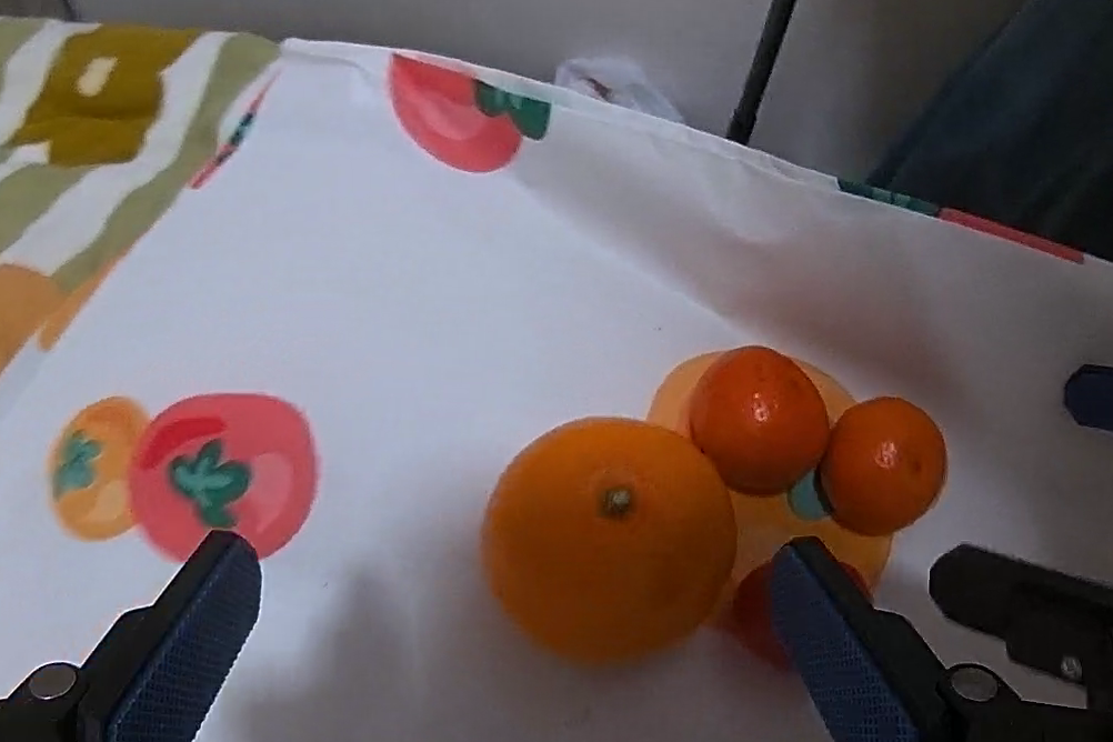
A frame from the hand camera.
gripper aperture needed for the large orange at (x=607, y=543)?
~0.056 m
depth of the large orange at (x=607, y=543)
~0.133 m
